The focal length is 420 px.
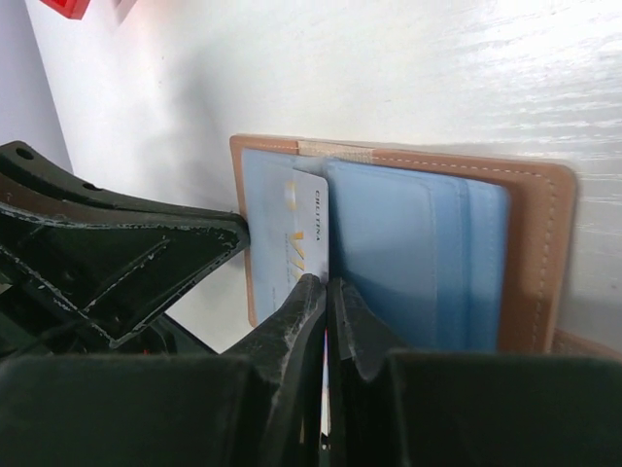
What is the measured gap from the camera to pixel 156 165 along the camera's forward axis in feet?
1.06

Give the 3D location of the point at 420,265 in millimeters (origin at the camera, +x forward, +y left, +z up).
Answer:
(122, -32, -9)

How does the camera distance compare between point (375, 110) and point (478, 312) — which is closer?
point (478, 312)

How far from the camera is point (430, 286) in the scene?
12.0 centimetres

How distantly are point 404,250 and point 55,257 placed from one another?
15.1 centimetres

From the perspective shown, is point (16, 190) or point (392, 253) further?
point (16, 190)

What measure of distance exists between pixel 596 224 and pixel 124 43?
1.061ft

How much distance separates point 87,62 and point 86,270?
0.31m

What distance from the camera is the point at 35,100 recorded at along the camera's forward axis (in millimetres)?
646

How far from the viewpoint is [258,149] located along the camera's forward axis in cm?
19.1

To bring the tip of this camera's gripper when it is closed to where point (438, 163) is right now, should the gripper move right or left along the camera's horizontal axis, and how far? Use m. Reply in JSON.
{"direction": "right", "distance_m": 0.030}

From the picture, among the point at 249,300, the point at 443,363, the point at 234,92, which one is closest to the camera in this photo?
the point at 443,363

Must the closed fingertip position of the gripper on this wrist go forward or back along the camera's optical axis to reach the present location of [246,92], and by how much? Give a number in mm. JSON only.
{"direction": "forward", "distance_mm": 41}

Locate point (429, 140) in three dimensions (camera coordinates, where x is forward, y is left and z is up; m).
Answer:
(0.117, -0.034, 0.026)

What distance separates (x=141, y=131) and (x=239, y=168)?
161 millimetres

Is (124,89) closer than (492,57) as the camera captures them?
No

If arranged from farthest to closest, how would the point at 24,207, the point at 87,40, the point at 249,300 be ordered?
the point at 87,40
the point at 249,300
the point at 24,207

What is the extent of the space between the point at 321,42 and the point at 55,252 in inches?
5.59

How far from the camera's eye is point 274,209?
0.605ft

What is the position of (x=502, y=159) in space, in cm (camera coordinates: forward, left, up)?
(10.0, -4.7, 1.8)

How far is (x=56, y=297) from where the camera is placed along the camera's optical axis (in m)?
0.19

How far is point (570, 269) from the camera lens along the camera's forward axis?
9.4 cm

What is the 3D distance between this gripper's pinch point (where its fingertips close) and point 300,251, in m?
0.03

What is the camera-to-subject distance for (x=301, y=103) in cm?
16.0

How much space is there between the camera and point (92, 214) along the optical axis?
188mm

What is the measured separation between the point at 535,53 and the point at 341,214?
0.08 metres

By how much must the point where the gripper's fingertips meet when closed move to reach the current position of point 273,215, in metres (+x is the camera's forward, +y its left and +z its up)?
(0.037, 0.022, 0.026)
